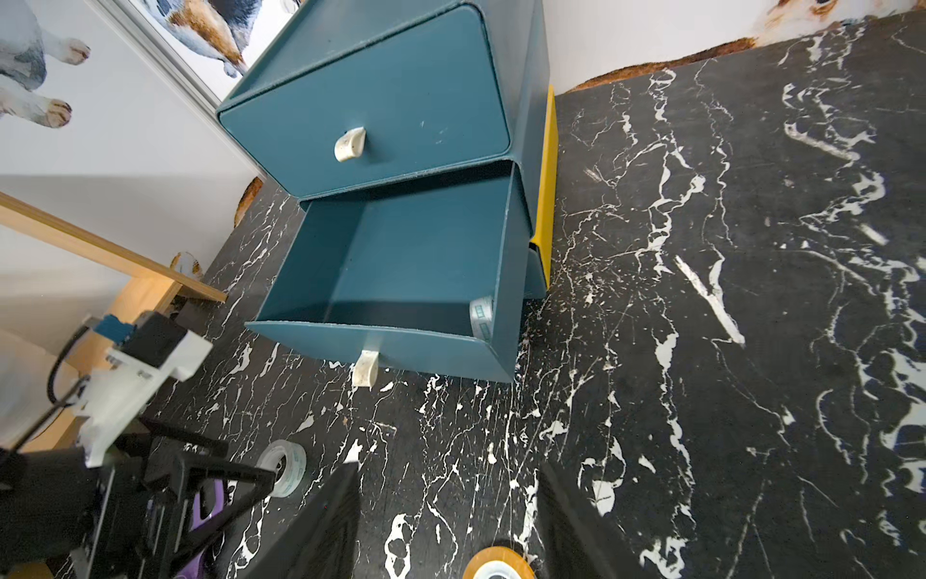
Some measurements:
Question: What is the distance between the camera and the stored roll located at <481, 315> in inches? Format: JSON
Answer: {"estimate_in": 7.4}

Question: Sideways move to line up with the stored roll located at <481, 315>, please. Give it in inches. Format: JSON Positive means left.
Answer: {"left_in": -0.7}

